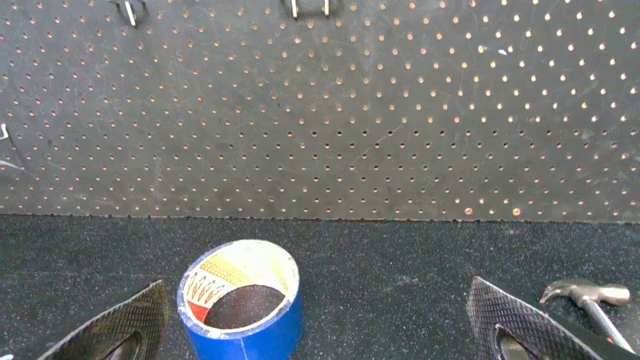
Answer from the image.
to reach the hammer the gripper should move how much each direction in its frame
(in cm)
right by 21.6 centimetres, down by 13.1 centimetres, forward by 12.2 centimetres
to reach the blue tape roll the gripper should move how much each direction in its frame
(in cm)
left by 3.6 centimetres, down by 11.6 centimetres, forward by 6.4 centimetres
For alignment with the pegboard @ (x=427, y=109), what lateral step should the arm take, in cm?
right by 10.1 centimetres
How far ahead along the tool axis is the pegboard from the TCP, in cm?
24.2 centimetres
